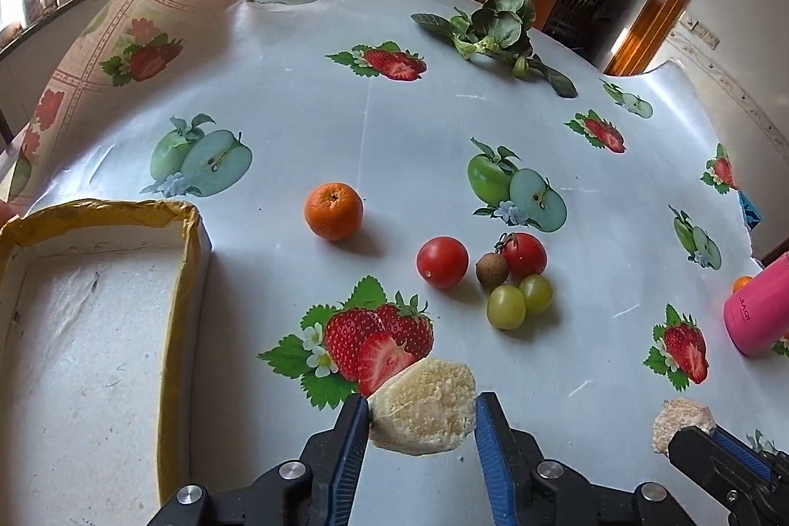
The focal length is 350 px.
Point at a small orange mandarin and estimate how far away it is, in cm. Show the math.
Pixel: (333, 210)
Opposite edges: (303, 212), (363, 212)
Apparent size = 363 - 303 = 60 px
True size ~ 3.5 cm
Depth = focal length * true size / apparent size = 350 * 3.5 / 60 = 20.4 cm
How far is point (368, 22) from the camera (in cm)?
28.5
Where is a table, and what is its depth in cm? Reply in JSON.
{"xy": [334, 106], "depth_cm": 24.4}
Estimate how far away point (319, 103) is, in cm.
24.2
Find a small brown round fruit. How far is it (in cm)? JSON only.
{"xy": [491, 269], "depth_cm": 21.5}
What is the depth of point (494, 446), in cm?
9.1
